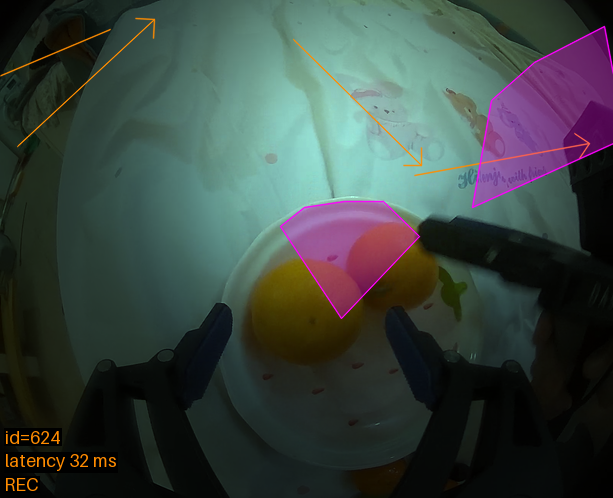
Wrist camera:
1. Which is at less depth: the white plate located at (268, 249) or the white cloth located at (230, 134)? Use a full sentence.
Looking at the white plate located at (268, 249) and the white cloth located at (230, 134), the camera sits closer to the white plate.
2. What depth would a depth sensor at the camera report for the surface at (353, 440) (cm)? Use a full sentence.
The surface at (353, 440) is at a depth of 11.8 centimeters.
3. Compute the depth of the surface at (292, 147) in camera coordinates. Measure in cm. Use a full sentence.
The surface at (292, 147) sits 19.4 centimeters from the camera.
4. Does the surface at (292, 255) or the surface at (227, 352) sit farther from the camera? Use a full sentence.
Of the pair the surface at (292, 255) and the surface at (227, 352), the one farther out is the surface at (292, 255).
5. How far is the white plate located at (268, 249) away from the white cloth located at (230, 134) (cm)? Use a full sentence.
The direct distance between the white plate located at (268, 249) and the white cloth located at (230, 134) works out to 12.0 centimeters.
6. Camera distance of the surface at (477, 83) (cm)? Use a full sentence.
The camera sees the surface at (477, 83) at a depth of 30.1 centimeters.
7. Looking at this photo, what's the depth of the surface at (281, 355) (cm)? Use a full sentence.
The range from the camera to the surface at (281, 355) is 12.4 centimeters.
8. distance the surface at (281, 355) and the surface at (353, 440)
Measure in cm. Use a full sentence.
Measured point to point, the surface at (281, 355) and the surface at (353, 440) are 8.4 centimeters apart.
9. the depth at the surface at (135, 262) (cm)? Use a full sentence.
The depth at the surface at (135, 262) is 13.1 centimeters.
